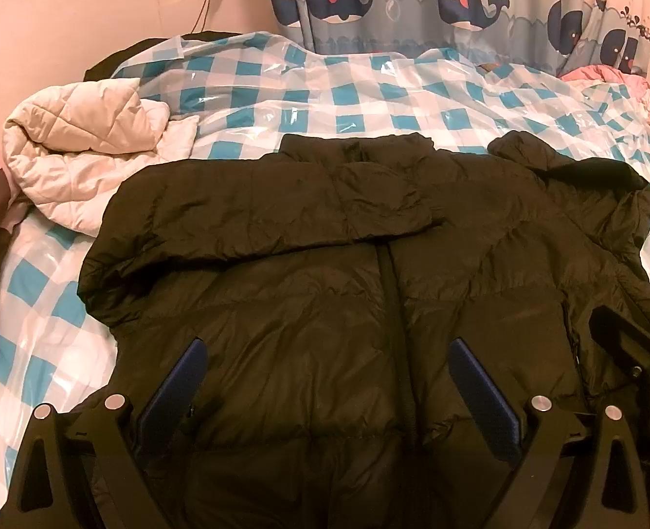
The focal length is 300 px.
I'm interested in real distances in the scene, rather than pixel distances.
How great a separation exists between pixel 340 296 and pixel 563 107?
764 mm

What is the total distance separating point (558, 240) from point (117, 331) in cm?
50.4

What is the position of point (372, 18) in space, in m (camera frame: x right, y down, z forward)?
(0.155, -0.791, 0.720)

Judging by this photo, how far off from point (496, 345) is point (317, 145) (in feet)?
1.408

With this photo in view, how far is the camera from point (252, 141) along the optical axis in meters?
0.537

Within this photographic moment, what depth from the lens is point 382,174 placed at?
0.413 m

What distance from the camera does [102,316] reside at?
24.4 cm

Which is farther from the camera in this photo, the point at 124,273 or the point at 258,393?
the point at 124,273

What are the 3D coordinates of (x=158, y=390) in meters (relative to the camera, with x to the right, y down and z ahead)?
(-0.050, 0.039, 0.075)

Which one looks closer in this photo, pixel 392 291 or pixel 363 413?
pixel 363 413

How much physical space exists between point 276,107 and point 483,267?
521 mm

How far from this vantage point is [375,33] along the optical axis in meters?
0.759

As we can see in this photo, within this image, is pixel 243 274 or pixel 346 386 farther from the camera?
pixel 243 274

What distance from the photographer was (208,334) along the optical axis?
0.223m

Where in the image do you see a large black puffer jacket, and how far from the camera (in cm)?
[377, 288], 27.4 cm

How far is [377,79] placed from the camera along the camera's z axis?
1.975 feet

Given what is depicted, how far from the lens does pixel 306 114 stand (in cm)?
58.0

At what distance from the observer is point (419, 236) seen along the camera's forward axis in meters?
0.351

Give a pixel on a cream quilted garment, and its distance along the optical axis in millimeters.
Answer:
(85,157), 320 millimeters
